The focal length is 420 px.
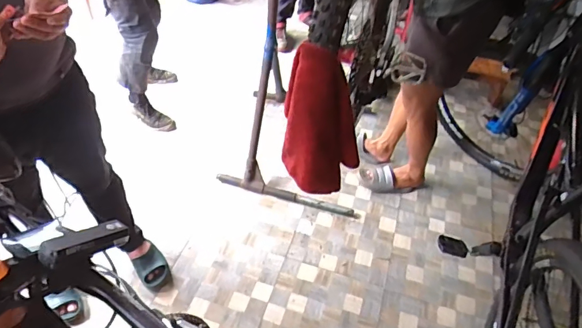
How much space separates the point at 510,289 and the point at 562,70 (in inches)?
27.34

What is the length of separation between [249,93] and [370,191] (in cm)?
92.3

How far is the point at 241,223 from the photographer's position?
5.824 ft

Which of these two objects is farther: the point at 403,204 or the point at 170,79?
the point at 170,79

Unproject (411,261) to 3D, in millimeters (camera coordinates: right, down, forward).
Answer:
(486, 394, 1689)

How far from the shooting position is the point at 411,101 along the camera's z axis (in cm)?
157.7

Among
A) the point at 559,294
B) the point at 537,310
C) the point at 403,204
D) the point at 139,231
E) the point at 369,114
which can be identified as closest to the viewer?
the point at 537,310

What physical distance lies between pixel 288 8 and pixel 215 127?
3.133ft

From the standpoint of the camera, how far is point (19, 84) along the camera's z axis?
861 mm

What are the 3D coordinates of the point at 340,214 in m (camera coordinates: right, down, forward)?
(0.216, 0.221, 1.835)

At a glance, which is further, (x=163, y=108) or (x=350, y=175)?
(x=163, y=108)

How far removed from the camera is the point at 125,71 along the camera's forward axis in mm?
1920

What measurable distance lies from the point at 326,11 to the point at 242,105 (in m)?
1.57

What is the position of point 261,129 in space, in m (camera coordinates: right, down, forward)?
(-0.130, -0.153, 1.843)

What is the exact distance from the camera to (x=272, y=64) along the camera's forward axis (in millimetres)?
1763

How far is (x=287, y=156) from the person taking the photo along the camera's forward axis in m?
0.90

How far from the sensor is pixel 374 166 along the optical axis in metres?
1.94

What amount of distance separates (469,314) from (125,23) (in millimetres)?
1780

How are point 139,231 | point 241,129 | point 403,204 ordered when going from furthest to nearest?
point 241,129 > point 403,204 > point 139,231

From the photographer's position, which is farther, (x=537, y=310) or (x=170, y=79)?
(x=170, y=79)

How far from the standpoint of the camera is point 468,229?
5.978 ft

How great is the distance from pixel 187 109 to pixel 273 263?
1048 millimetres

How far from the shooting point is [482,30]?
50.38 inches
